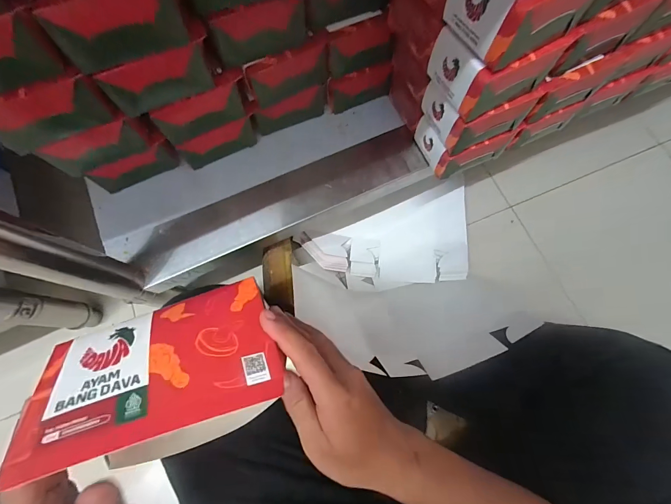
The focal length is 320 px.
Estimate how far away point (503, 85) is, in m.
0.331
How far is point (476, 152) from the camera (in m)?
0.450
